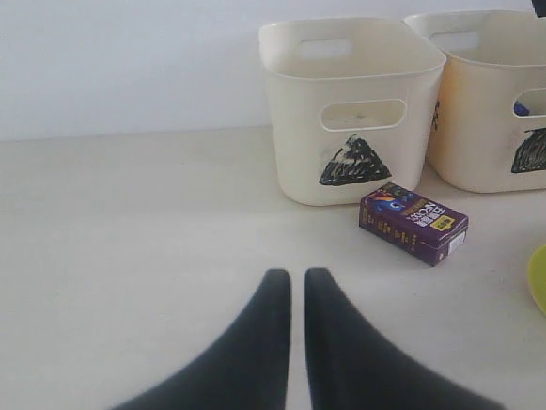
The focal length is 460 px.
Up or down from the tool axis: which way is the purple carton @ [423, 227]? down
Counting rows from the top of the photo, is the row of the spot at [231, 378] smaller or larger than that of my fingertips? larger
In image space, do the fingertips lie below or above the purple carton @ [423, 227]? below
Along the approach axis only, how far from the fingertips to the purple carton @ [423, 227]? roughly 25.9 cm
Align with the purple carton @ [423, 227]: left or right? right
